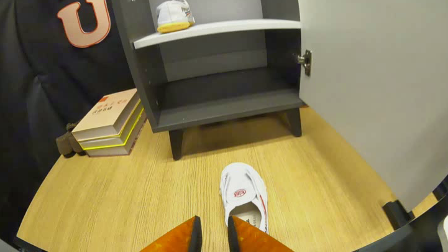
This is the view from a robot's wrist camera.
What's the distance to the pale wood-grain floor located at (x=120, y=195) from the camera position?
Along the camera's viewing axis, the pale wood-grain floor located at (x=120, y=195) is 41.5 cm out.
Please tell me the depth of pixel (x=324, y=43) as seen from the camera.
Pixel (x=324, y=43) sits 30.1 cm from the camera.
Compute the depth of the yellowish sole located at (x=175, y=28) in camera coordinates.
Along the camera's viewing axis, the yellowish sole located at (x=175, y=28) is 33.8 cm out.
